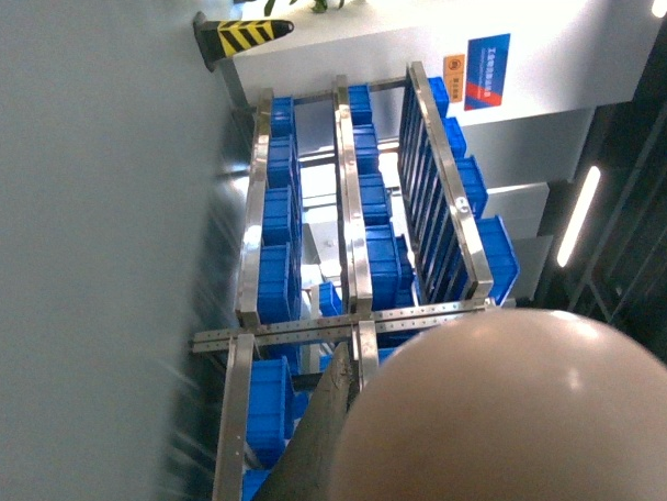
Operator: In this photo, does the point at x=538, y=359 lie less than 20 cm from the point the shot was taken from?
a) No
b) Yes
Robot: b
Operator: How far is the point at x=641, y=431 from where the picture was taken?
a) 3.9 cm
b) 13.9 cm
c) 26.2 cm
d) 7.4 cm
Robot: d
Operator: How far away from the viewer does the point at x=439, y=394 sit?
a) 8.6 cm
b) 19.7 cm
c) 13.0 cm
d) 5.7 cm
Robot: a
Operator: If you measured straight from the point at x=529, y=363 to the point at x=538, y=359 with a ruler, what would you get?
Robot: 0.2 cm
Operator: How far back from the lens is the point at x=444, y=373?
a) 15.4 cm
b) 8.9 cm
Robot: b
Operator: Quick one: depth of the point at x=496, y=334?
a) 24.6 cm
b) 15.1 cm
c) 5.7 cm
d) 9.3 cm
Robot: d
Operator: What's the camera depth reading for the point at x=529, y=363?
a) 57.7 cm
b) 30.6 cm
c) 16.2 cm
d) 8.6 cm
Robot: d
